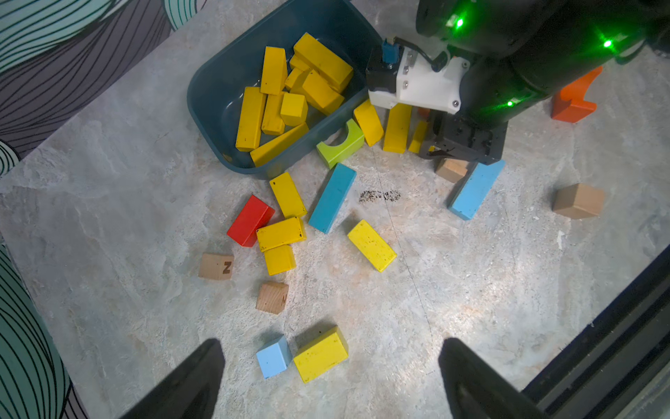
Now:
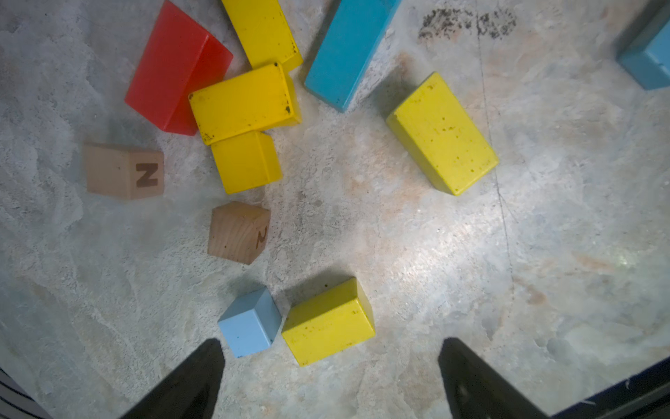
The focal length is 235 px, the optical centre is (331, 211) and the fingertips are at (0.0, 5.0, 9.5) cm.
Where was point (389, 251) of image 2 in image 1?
[356, 307]
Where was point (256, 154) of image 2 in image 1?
[285, 255]
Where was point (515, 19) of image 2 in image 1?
[399, 193]
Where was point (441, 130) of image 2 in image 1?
[368, 242]
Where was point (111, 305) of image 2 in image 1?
[183, 353]
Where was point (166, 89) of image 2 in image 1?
[247, 227]
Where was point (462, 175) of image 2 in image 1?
[381, 262]
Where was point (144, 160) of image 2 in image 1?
[227, 260]
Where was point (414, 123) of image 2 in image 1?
[356, 239]
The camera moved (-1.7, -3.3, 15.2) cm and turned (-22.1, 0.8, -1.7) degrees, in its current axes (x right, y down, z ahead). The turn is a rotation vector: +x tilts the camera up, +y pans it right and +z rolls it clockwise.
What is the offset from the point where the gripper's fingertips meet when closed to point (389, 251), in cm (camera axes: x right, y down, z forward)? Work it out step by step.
Same point in image 1: (356, 307)
Lens distortion: small
Corrected for the turn = (356, 307) rotated by (22.1, -0.8, 1.7) degrees = (350, 212)
Disparity in x = 350 - 389 = -39 px
Pixels from centre = 350 - 331 = 19 px
Depth = (focal length * move right - pixels from centre * move ahead) / disparity = (235 * (-1.7) - 19 * 15.2) / (-39) = (-399.5 - 288.8) / (-39) = -688.3 / (-39) = 17.6 cm
Right of the camera: about 4.4 cm
Down from the camera: about 2.8 cm
Offset = (right, down, depth) - fingertips = (4.4, 2.8, 17.6) - (0.0, 5.0, 9.5) = (4.4, -2.2, 8.1) cm
Is that point where the fingertips would close? no
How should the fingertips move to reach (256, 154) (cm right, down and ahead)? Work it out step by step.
Same point in image 1: (285, 255)
Lens distortion: small
Corrected for the turn = (285, 255) rotated by (22.1, -0.8, 1.7) degrees = (281, 162)
Disparity in x = 281 - 256 = 25 px
Pixels from centre = 281 - 331 = -50 px
Depth = (focal length * move right - pixels from centre * move ahead) / disparity = (235 * (-1.7) - (-50) * 15.2) / 25 = (-399.5 - (-760)) / 25 = 360.5 / 25 = 14.4 cm
Right of the camera: about -4.6 cm
Down from the camera: about -3.3 cm
Offset = (right, down, depth) - fingertips = (-4.6, -3.3, 14.4) - (0.0, 5.0, 9.5) = (-4.6, -8.3, 4.9) cm
Is that point where the fingertips would close? no
